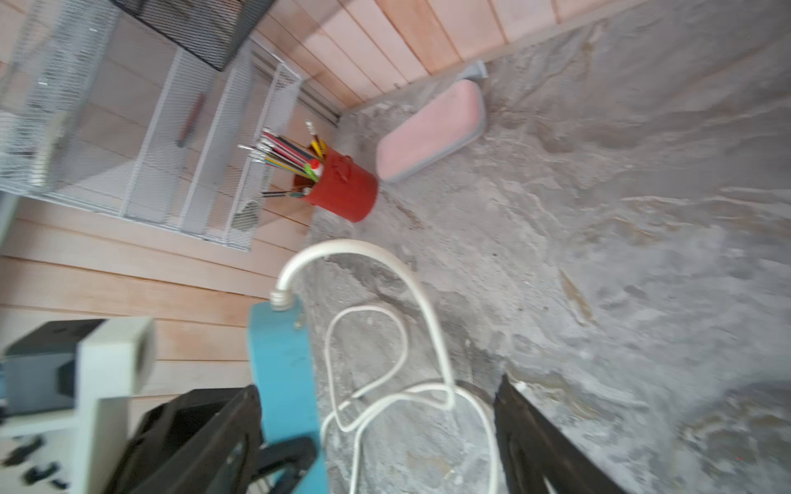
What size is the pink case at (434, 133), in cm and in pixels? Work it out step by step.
Real size ≈ 17.4 cm
Edges: (378, 176), (482, 98)
Size in pixels = √((482 − 378)² + (176 − 98)²) = 130 px
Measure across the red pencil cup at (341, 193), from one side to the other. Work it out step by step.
Real size ≈ 8.4 cm
Edges: (332, 212), (356, 164)
Size in pixels = √((356 − 332)² + (212 − 164)²) = 54 px
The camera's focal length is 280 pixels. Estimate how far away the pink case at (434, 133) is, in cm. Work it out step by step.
Depth = focal length × real size / size in pixels = 280 × 17.4 / 130 = 37.5 cm
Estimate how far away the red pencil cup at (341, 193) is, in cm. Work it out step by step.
Depth = focal length × real size / size in pixels = 280 × 8.4 / 54 = 43.6 cm
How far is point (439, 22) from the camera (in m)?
0.392
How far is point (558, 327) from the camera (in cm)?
25.5
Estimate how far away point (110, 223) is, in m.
0.452
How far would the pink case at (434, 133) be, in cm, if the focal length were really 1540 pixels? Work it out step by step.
Depth = focal length × real size / size in pixels = 1540 × 17.4 / 130 = 206.1 cm
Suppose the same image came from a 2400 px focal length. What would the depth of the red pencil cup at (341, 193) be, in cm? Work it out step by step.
Depth = focal length × real size / size in pixels = 2400 × 8.4 / 54 = 373.3 cm
